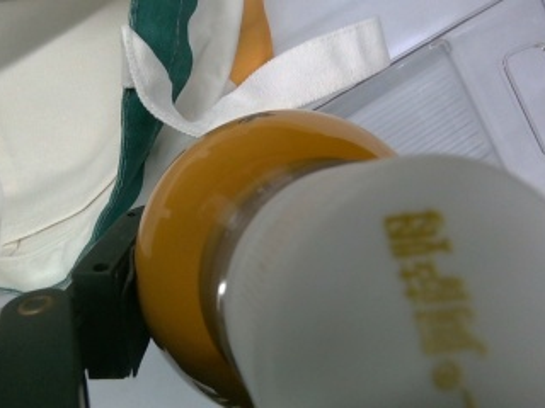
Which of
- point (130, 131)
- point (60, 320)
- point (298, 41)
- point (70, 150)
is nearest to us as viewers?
point (60, 320)

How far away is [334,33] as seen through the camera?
0.516 ft

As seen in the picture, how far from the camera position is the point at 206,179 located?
0.082 m

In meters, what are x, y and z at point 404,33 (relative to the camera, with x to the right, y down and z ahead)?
(0.099, -0.130, 0.288)

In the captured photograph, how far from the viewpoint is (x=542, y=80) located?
0.322 meters

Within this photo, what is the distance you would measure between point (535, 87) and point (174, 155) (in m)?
0.302

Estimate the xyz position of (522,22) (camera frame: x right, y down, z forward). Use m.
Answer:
(0.200, -0.146, 0.314)

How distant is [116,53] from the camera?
0.773 feet

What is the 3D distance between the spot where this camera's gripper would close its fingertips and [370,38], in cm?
10.5

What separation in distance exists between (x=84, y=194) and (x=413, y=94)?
24.7cm

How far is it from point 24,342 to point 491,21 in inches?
14.51

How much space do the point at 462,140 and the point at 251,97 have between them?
0.222 m

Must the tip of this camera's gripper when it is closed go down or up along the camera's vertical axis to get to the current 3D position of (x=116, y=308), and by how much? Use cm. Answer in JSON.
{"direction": "down", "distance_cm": 1.7}

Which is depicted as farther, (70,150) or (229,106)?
(70,150)

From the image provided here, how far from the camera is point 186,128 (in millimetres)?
141

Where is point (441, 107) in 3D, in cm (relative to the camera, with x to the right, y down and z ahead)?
(13.2, -7.5, 30.0)

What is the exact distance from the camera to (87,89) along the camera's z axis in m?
0.233

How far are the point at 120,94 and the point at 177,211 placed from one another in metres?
0.191

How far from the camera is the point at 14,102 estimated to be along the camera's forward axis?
0.726 ft

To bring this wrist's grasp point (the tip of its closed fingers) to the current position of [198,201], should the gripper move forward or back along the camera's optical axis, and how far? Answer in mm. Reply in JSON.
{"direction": "back", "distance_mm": 32}

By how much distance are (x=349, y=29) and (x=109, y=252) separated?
5.30 inches

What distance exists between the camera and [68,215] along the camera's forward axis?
0.665ft

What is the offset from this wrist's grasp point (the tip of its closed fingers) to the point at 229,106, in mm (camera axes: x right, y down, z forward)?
(-19, -47, 37)

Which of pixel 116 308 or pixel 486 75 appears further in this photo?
pixel 486 75

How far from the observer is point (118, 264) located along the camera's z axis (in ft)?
0.280

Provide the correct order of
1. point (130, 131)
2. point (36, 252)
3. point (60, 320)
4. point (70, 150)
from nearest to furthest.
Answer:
1. point (60, 320)
2. point (130, 131)
3. point (36, 252)
4. point (70, 150)

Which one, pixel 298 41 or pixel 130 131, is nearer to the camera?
pixel 130 131
